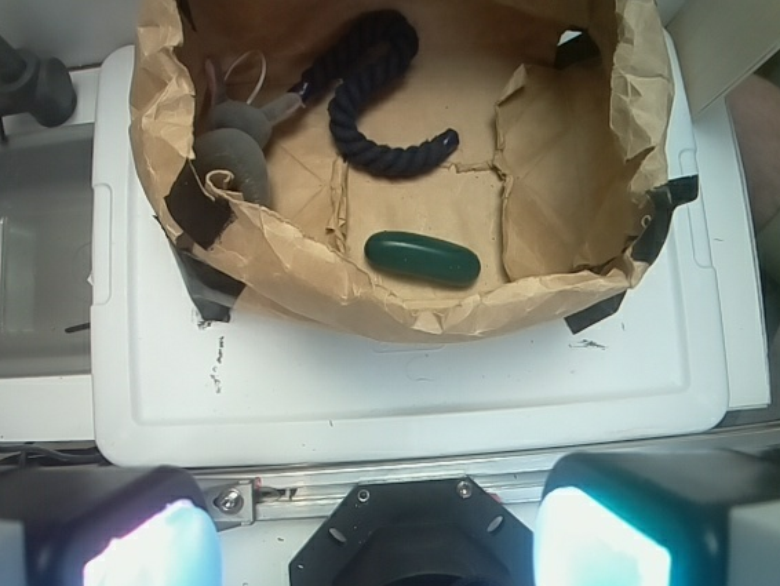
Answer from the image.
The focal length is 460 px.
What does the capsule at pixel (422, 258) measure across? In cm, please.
3.0 centimeters
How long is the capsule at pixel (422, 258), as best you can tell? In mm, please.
72 millimeters
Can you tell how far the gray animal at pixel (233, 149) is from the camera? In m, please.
0.259 meters
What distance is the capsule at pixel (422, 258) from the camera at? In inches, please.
10.8 inches
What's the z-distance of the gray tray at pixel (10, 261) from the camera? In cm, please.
30.7 centimeters
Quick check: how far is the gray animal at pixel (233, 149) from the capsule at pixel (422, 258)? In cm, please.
12.7 centimeters
